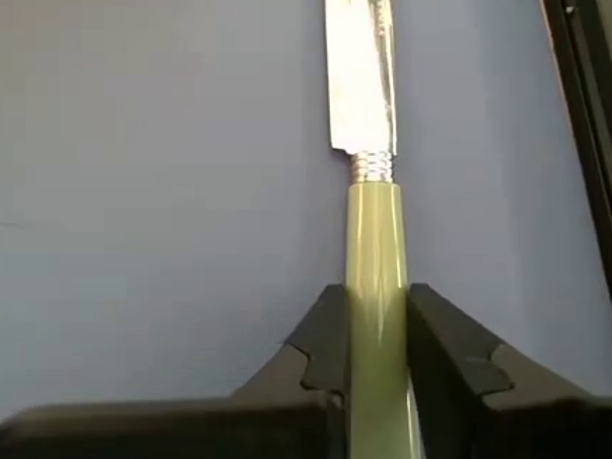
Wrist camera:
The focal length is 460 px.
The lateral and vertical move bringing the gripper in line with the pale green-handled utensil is 0.1 in to the right and 0.8 in down.
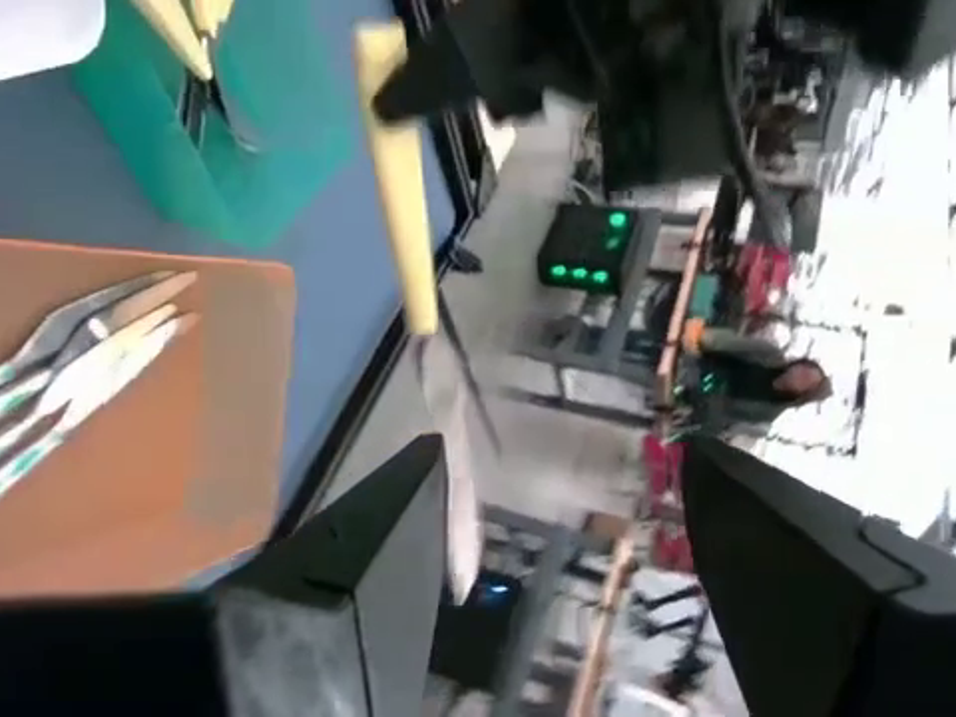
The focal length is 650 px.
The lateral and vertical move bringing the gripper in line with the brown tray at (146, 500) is 9.3 in to the left and 6.9 in down.
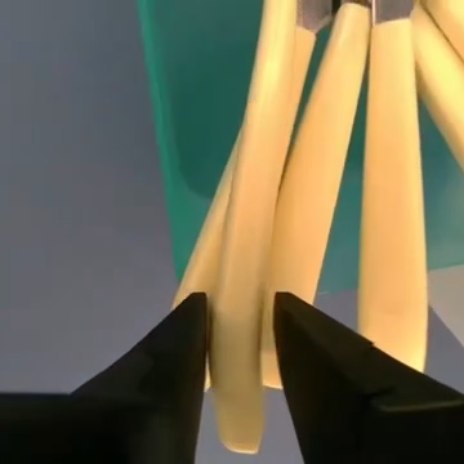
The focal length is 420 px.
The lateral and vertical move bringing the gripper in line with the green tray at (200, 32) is 0.4 in to the left and 2.9 in up.
